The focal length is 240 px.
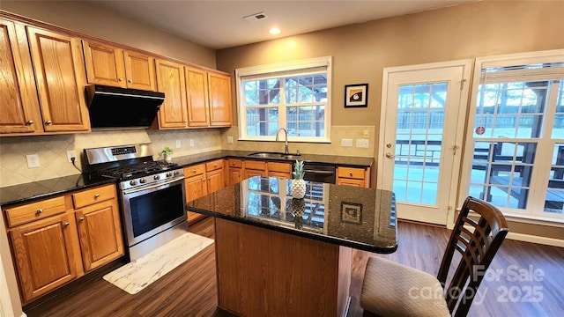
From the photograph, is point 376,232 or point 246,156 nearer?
point 376,232

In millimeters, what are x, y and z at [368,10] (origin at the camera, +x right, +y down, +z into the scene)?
(1030, -1762, 2840)

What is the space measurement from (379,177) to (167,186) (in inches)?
108

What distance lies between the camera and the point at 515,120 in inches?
106

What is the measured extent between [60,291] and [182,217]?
124cm

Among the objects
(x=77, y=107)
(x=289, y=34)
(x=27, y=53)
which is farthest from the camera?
(x=289, y=34)

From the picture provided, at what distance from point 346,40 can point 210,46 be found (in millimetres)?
2245

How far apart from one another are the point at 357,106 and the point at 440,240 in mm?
1953

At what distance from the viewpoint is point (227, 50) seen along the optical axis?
416 centimetres

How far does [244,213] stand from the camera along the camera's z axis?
1.39m

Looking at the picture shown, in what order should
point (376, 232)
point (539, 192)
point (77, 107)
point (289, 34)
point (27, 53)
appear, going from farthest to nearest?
1. point (289, 34)
2. point (539, 192)
3. point (77, 107)
4. point (27, 53)
5. point (376, 232)

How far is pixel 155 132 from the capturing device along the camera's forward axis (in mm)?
3305

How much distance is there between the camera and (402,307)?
1.17 m

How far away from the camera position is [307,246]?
1.36 m

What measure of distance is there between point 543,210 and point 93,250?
4.68m

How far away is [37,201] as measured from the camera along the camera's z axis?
178 cm

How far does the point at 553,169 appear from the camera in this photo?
2.62 metres

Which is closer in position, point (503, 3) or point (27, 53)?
point (27, 53)

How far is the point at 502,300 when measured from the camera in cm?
188

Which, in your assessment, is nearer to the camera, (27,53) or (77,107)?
(27,53)

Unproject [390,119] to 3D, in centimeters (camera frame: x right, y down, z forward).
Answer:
(146, -52, 320)

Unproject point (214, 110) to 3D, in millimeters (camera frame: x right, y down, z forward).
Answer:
(-1090, -777, 3871)

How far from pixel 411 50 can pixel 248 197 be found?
281 centimetres
